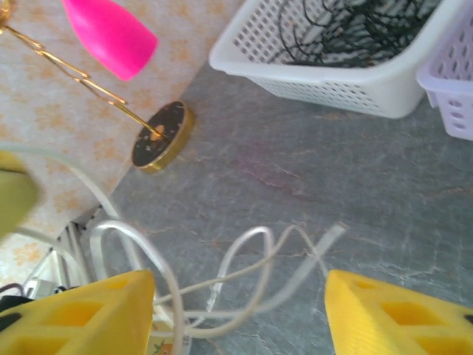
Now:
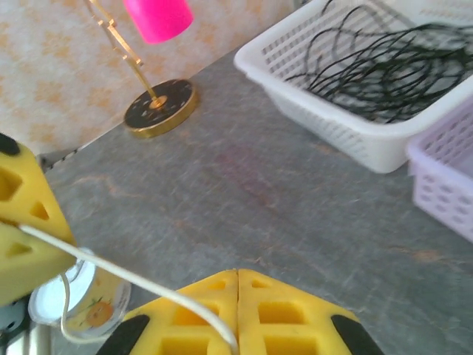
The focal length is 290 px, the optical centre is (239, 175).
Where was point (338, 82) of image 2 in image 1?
[322, 44]
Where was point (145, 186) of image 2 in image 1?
[171, 217]
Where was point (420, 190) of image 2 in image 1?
[450, 119]
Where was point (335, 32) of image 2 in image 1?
out of view
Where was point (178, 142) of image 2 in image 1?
[188, 163]
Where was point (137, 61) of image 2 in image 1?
[123, 102]
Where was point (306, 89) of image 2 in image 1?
[292, 63]
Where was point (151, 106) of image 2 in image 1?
[153, 138]
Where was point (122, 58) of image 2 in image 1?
[110, 104]
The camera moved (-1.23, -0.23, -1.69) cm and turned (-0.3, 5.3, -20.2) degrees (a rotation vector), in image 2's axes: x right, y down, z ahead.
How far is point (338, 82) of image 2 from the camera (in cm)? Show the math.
Match in image 1: (322, 44)
Lens distortion: small
Corrected for the turn = (322, 44) rotated by (0.3, -5.3, 20.2) degrees = (333, 77)
Parallax in x = 333 - 338 = -5 px, too small to triangulate
Depth: about 42.0 cm
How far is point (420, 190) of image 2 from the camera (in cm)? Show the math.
Match in image 1: (450, 119)
Lens distortion: small
Corrected for the turn = (450, 119) rotated by (0.3, -5.3, 20.2) degrees = (418, 188)
Parallax in x = 418 - 420 = -2 px, too small to triangulate
Depth: about 25.6 cm
